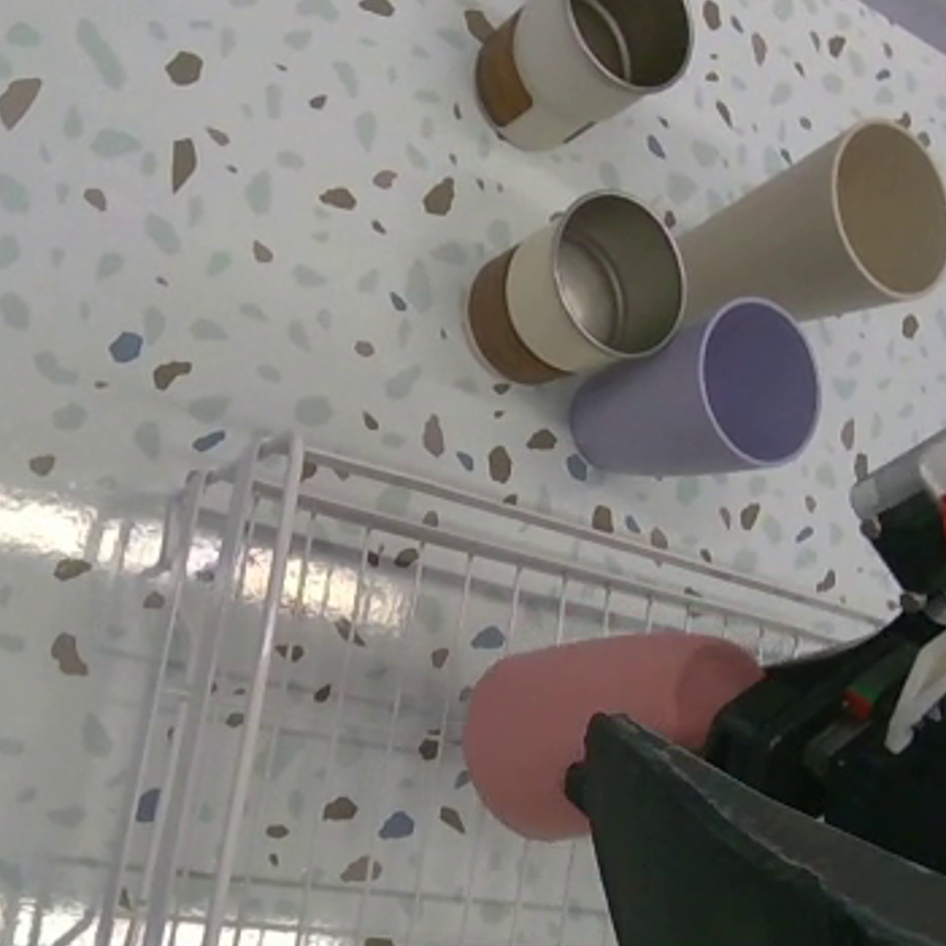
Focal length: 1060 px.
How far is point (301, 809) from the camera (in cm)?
47.5
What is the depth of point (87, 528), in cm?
44.2
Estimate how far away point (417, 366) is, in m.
0.52
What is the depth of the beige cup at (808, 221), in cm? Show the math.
True size ≈ 7.3 cm
Opposite edges: (797, 167), (828, 315)
Size in the image = √((828 − 797)² + (315 − 167)²) = 151 px
Depth = focal length × true size ÷ size in the image = 1060 × 7.3 ÷ 151 = 51.2 cm
